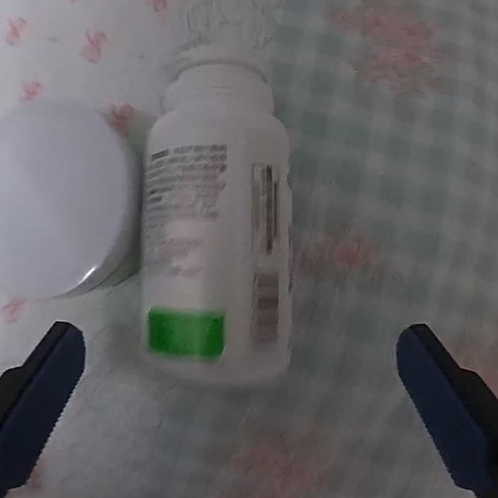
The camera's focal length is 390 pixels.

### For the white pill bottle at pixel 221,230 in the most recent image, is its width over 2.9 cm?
Yes.

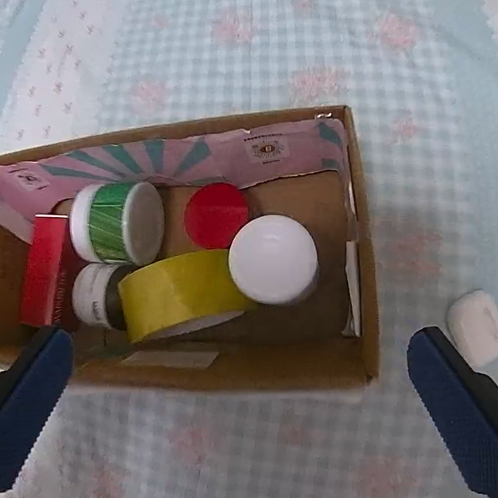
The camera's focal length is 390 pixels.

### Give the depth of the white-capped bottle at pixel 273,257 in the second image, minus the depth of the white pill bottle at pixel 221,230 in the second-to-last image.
9.0 cm.

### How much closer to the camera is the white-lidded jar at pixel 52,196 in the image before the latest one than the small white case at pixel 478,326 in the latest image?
13.5 cm.

